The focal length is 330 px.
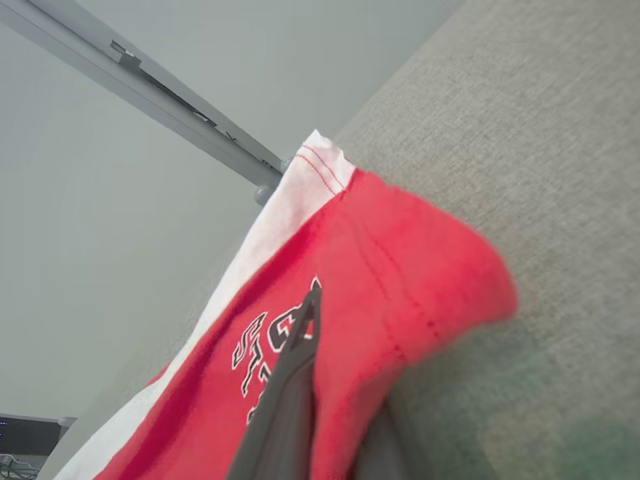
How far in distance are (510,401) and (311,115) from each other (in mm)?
517

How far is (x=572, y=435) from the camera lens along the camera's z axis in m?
0.068

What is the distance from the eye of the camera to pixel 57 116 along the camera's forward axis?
0.450 meters

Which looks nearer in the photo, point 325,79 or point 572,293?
point 572,293

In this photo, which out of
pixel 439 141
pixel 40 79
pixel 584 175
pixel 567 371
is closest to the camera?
pixel 567 371

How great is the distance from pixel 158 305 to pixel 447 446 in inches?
29.16

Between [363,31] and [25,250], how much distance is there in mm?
643

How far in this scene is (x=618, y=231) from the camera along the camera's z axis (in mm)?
83

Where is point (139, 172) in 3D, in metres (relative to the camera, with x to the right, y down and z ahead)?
(-0.281, -0.105, 0.526)

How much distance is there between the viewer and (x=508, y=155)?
0.388 feet

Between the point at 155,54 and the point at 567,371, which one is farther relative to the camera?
the point at 155,54

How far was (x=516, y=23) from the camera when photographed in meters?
0.154

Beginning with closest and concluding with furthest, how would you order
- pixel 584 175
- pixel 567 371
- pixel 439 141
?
pixel 567 371
pixel 584 175
pixel 439 141

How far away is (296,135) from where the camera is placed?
0.552 meters

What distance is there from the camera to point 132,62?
1.428 feet

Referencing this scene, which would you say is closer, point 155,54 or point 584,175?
point 584,175

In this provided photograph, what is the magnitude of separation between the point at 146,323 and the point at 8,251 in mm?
284

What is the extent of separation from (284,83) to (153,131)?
0.204m

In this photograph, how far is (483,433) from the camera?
0.080 m

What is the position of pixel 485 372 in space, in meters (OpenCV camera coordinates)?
(0.046, 0.036, 0.087)

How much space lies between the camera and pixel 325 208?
0.163 metres

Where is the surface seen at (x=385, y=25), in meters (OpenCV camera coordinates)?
(0.090, -0.296, 0.475)

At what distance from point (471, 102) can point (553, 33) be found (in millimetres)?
38
